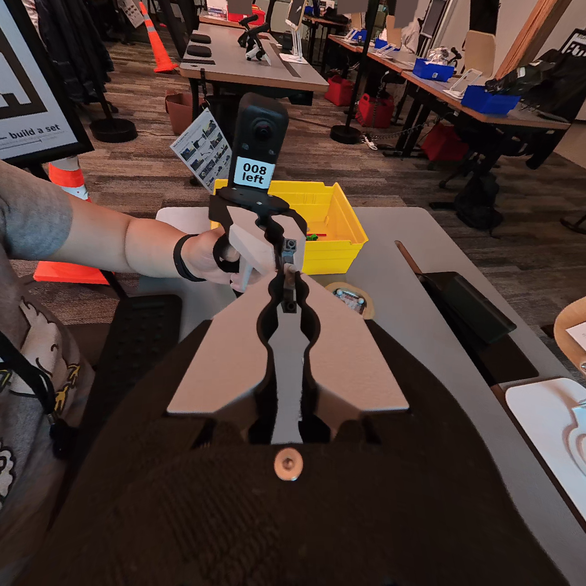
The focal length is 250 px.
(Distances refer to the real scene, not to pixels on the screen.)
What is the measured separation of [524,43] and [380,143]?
136.6cm

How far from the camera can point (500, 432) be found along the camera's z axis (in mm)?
366

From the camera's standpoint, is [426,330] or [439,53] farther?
[439,53]

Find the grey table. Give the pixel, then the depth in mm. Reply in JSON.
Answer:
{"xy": [396, 276], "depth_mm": 555}

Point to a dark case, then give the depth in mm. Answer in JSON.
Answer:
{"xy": [463, 301], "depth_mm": 481}

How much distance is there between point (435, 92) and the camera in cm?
193.2

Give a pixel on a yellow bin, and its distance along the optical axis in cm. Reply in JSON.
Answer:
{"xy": [333, 250], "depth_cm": 46.7}

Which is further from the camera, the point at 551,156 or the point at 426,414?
the point at 551,156

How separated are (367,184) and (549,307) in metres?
1.65

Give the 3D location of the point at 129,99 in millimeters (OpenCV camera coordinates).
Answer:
(-1987, -2355, 2994)

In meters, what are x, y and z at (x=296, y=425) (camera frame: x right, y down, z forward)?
(0.005, 0.184, 0.341)

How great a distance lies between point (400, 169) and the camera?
264.7 cm

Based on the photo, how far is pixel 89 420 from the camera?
11.81 inches

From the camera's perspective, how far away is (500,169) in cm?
297.8

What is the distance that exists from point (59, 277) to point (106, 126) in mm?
1973

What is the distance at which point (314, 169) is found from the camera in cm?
239.5

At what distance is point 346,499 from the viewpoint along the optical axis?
0.148ft

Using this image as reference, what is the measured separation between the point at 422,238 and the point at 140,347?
683 millimetres

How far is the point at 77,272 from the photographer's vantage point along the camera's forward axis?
1185 millimetres

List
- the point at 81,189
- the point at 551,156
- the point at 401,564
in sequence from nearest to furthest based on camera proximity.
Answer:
the point at 401,564 → the point at 81,189 → the point at 551,156
